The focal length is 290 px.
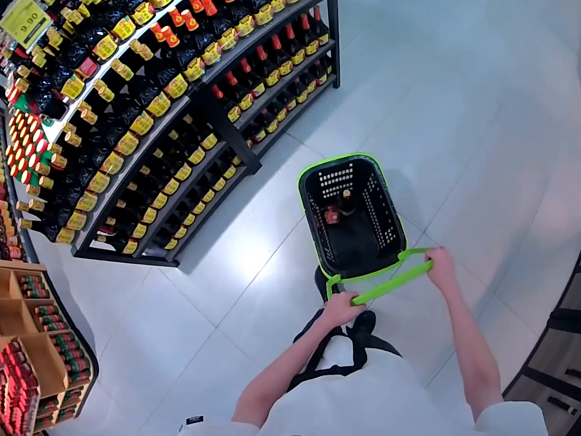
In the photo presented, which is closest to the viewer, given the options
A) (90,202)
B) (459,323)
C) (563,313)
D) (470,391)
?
(470,391)

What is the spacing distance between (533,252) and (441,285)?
61.23 inches

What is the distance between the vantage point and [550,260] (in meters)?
1.357

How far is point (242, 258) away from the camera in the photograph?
5.379 ft

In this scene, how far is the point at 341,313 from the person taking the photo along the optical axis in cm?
60.8

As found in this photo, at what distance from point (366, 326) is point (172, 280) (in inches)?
48.72

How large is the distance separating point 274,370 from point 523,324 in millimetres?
1895

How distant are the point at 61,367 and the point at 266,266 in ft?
5.828

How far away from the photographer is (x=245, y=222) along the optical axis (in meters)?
1.690

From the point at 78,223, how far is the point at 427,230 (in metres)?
1.732

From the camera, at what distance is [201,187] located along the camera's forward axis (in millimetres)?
1468

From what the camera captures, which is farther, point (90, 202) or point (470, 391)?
point (90, 202)

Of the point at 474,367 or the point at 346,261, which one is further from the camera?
the point at 346,261

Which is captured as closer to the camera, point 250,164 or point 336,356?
point 336,356

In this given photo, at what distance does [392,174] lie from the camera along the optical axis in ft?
6.062

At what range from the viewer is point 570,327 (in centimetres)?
106.3

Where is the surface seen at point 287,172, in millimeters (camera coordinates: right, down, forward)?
(-23, -275, 1741)

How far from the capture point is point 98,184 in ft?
2.837

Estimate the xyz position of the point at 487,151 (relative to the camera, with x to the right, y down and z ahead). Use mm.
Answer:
(1386, -507, 1651)

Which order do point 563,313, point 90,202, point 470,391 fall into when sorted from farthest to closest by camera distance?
point 563,313 → point 90,202 → point 470,391

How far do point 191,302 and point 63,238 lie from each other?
977 millimetres

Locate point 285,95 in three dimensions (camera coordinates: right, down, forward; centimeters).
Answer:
(-3.9, -69.7, 153.1)

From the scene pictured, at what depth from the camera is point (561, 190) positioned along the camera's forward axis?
1.281 m
